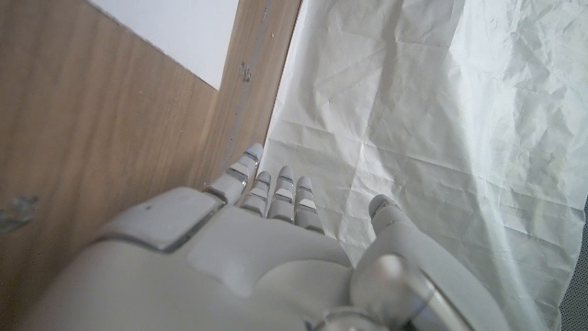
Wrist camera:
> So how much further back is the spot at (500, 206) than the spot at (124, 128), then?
~0.419m.
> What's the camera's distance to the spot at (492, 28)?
~0.515m.
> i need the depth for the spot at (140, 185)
~0.137m.
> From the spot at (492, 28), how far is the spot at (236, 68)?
~0.665m.
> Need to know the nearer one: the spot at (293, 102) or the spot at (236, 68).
The spot at (236, 68).
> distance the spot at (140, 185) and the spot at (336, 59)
~0.536m.
